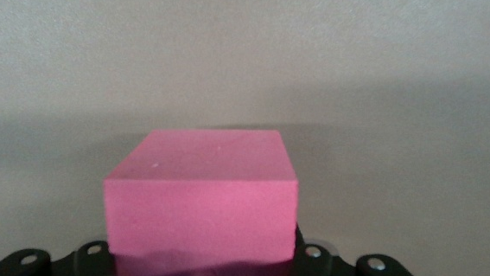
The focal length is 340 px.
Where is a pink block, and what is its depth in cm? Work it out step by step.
Location: (201, 202)
Edge pixels: (106, 218), (295, 218)
Size in the image = 295 - 106 = 189 px
Physical size ≈ 5.9 cm
Depth = focal length × physical size / size in the image = 340 × 5.9 / 189 = 10.6 cm
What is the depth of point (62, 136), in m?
0.202
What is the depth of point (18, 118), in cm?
20.0
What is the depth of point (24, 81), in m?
0.197
